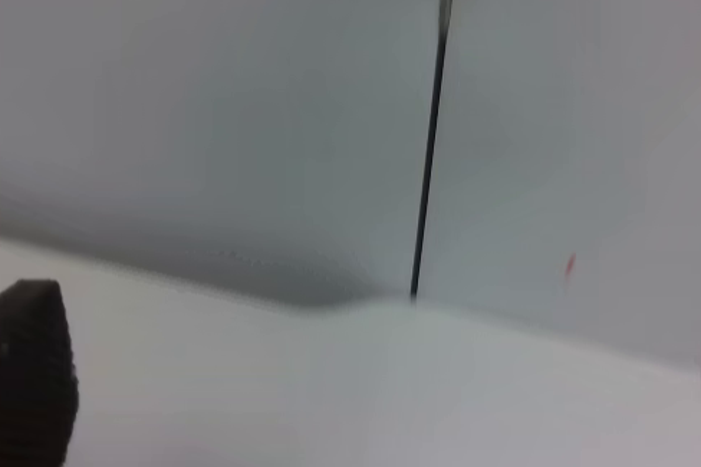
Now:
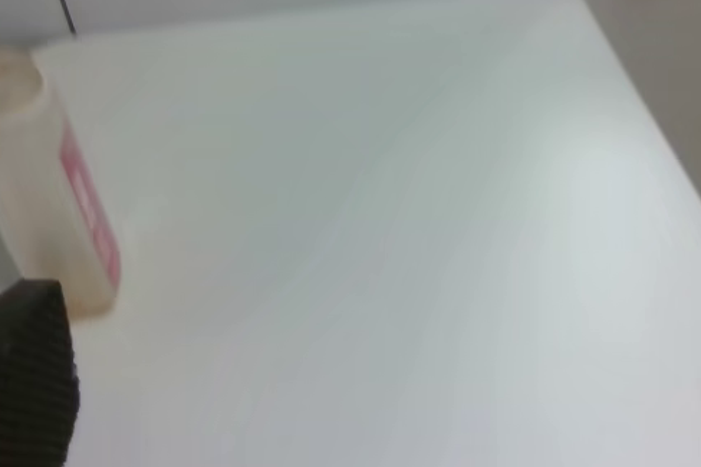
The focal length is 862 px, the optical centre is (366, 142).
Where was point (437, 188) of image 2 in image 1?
out of view
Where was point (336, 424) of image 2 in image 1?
out of view
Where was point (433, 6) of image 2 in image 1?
out of view
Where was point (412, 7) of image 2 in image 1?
out of view
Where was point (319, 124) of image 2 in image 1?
out of view
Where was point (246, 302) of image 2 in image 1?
out of view
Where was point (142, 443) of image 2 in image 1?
out of view
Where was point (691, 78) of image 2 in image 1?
out of view
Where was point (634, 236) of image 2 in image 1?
out of view
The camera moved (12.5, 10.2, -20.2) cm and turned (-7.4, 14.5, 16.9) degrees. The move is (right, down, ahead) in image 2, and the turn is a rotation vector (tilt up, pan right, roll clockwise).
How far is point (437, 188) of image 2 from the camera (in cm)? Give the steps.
Same point in image 1: out of view, so can't triangulate
Depth by eye: about 52.2 cm
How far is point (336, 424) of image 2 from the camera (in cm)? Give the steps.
Same point in image 1: out of view, so can't triangulate
Depth by eye: about 41.0 cm
